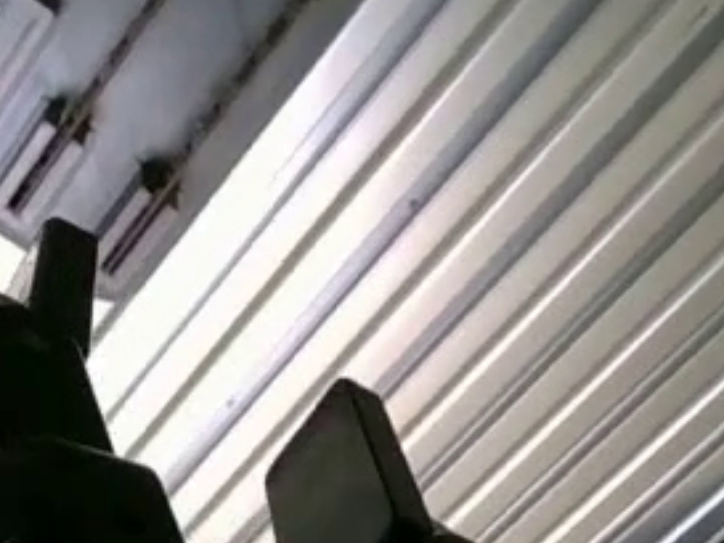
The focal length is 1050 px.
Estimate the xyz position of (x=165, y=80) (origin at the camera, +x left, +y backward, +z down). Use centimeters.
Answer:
(6.3, -33.5, -6.0)

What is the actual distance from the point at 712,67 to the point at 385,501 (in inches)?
11.03

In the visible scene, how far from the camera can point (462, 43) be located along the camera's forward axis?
356 millimetres

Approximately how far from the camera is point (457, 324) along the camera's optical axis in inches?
15.51

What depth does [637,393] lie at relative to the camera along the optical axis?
1.374ft

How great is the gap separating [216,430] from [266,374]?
30mm

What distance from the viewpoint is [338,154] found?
0.363 m

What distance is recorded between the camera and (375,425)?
0.487 feet

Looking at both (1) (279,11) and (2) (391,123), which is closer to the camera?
(1) (279,11)

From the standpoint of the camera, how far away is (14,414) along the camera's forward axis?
0.321 feet

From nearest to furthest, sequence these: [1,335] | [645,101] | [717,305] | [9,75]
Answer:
1. [1,335]
2. [9,75]
3. [645,101]
4. [717,305]

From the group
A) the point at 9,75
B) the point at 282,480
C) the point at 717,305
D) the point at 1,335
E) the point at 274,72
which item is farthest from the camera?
the point at 717,305

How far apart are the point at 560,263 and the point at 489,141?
54 millimetres

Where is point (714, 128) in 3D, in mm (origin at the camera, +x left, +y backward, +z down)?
(-114, -381, -46)

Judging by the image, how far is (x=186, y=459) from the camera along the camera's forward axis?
1.311 feet

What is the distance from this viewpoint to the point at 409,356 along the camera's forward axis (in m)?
0.396

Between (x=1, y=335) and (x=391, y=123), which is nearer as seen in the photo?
(x=1, y=335)

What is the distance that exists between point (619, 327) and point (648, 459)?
0.199ft

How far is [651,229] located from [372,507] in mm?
279

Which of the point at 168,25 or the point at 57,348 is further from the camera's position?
the point at 168,25

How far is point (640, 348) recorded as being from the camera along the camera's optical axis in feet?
1.344

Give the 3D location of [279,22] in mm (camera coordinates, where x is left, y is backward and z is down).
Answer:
(27, -334, -76)

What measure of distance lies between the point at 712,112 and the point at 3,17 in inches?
9.12
